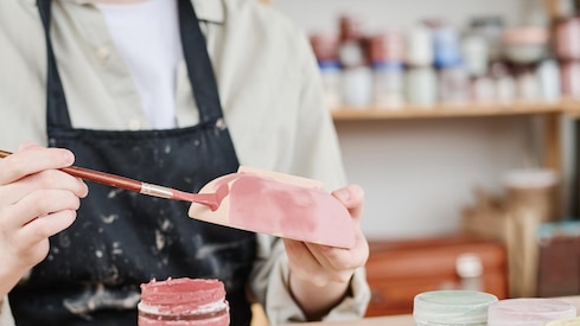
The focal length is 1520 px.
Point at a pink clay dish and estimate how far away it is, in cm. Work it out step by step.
Pixel: (278, 208)
Opposite edges: (201, 191), (352, 223)
Size in the image = sqrt((352 - 201)^2 + (223 - 191)^2) = 154 px
Physical size ≈ 11.5 cm
Distance = focal length * physical size / size in the image = 1520 * 11.5 / 154 = 113.5 cm
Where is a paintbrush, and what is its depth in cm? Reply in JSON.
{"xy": [126, 181], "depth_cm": 108.7}
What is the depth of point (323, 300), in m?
1.38
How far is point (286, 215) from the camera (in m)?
1.13
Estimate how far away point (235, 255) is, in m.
1.47
